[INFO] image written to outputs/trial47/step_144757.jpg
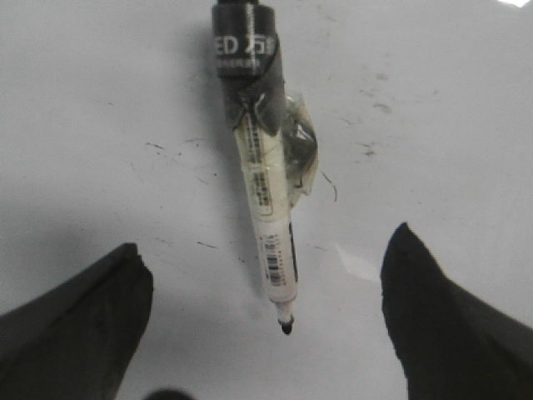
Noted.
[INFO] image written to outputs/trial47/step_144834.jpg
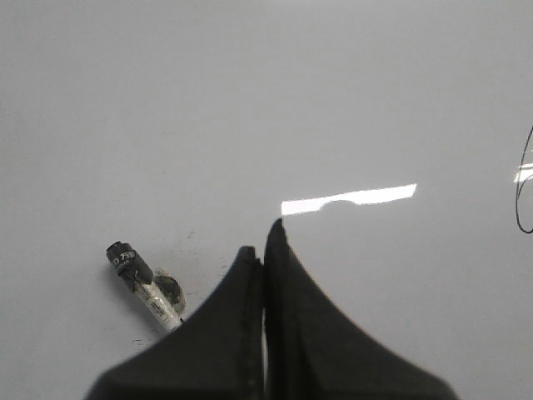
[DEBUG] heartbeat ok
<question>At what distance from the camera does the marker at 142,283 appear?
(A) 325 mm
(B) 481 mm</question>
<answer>(A) 325 mm</answer>
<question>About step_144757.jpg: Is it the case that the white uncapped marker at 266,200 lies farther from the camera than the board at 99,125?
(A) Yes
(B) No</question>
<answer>(B) No</answer>
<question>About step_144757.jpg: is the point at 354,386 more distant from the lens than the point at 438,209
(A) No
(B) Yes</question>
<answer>(B) Yes</answer>
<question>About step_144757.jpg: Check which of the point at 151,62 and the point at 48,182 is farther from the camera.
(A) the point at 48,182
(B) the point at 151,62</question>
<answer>(A) the point at 48,182</answer>
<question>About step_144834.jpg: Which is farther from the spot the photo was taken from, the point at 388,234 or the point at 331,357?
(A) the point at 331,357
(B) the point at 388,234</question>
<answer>(B) the point at 388,234</answer>
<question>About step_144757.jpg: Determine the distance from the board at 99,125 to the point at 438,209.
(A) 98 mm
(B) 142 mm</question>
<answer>(B) 142 mm</answer>
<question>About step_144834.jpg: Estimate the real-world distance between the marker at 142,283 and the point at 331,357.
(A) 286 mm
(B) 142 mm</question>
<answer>(A) 286 mm</answer>
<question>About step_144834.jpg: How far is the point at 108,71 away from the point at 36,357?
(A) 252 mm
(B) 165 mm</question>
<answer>(A) 252 mm</answer>
